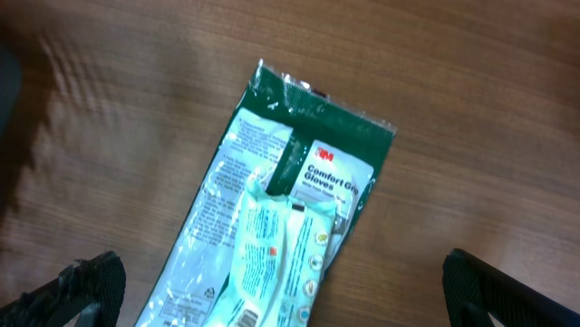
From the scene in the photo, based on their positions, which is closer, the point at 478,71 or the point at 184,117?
the point at 184,117

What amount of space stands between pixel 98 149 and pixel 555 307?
0.982ft

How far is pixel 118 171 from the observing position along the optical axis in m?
0.255

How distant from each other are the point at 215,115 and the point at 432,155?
20.8cm

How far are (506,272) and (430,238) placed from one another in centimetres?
8.1

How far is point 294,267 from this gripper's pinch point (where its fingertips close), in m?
0.134

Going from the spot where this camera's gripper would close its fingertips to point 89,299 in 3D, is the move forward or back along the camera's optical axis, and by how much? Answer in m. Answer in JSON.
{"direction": "back", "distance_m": 0.025}

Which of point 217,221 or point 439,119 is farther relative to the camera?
point 439,119

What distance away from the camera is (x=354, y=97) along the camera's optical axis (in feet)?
0.919

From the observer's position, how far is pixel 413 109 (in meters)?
0.284

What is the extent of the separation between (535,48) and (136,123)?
1.323 feet

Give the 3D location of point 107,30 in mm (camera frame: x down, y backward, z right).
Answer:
(-123, -267, -168)

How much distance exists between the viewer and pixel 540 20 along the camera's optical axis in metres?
0.308

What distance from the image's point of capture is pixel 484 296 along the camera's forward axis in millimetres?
76

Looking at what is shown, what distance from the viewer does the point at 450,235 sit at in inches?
10.78

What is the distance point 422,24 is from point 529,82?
12.5cm

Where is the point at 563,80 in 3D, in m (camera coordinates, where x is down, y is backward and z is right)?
(-0.087, -0.302, 0.282)

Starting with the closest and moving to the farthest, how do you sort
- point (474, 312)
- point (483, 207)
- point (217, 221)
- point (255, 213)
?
point (474, 312) < point (255, 213) < point (217, 221) < point (483, 207)

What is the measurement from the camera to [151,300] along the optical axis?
230 millimetres

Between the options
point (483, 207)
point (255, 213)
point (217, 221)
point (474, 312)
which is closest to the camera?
point (474, 312)

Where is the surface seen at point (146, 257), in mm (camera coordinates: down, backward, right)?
(79, -249, -123)

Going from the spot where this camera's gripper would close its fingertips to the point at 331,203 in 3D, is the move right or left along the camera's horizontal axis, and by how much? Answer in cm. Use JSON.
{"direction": "right", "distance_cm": 3.5}

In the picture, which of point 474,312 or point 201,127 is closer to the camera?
point 474,312

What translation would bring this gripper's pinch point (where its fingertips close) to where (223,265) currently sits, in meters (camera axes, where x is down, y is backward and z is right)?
(0.049, -0.146, -0.055)

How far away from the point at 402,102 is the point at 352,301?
0.190 metres

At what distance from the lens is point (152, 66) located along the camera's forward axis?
267mm

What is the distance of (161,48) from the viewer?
0.269 metres
